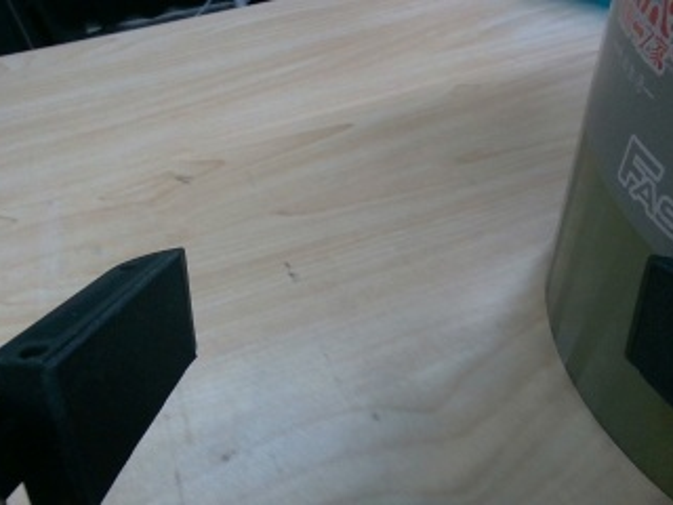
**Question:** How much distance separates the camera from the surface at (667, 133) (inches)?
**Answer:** That's 3.0 in.

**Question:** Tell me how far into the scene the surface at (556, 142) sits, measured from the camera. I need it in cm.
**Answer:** Looks like 22.7 cm.

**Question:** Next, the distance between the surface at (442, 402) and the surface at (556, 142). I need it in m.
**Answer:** 0.154 m

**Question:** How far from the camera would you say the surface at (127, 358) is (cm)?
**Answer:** 7.3 cm from the camera.

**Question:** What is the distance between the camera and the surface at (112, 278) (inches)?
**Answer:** Somewhere near 3.2 in.

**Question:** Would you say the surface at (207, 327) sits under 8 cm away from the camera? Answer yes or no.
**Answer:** No.

